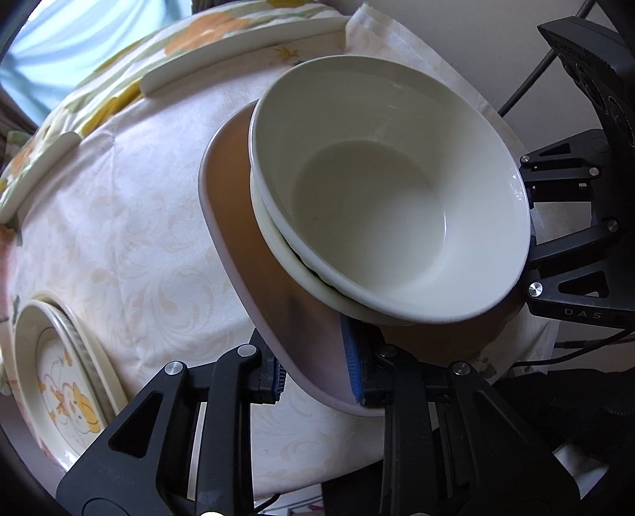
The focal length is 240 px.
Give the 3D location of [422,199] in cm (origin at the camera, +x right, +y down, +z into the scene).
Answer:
(6.3, -2.8, 13.6)

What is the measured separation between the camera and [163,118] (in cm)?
20.1

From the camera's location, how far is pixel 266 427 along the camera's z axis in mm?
130

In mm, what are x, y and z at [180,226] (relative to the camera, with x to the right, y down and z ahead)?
(-109, -15, 171)

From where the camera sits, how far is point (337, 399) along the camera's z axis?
0.071 metres

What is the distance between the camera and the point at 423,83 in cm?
10.4

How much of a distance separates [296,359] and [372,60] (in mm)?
142

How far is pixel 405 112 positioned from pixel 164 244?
193 millimetres

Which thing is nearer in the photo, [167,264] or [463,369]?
[463,369]

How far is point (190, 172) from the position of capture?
18.6cm

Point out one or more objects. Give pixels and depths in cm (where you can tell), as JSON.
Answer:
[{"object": "tablecloth", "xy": [139, 238], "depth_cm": 16.6}, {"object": "pink plate", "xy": [254, 278]}, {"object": "patterned plate", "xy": [56, 389]}]

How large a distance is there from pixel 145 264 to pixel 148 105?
7.59 inches

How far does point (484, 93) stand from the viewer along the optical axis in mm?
426

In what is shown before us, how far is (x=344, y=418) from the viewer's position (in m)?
0.134

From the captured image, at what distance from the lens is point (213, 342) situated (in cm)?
14.7

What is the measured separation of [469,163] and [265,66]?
24.3 cm

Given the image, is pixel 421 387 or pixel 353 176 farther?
pixel 353 176
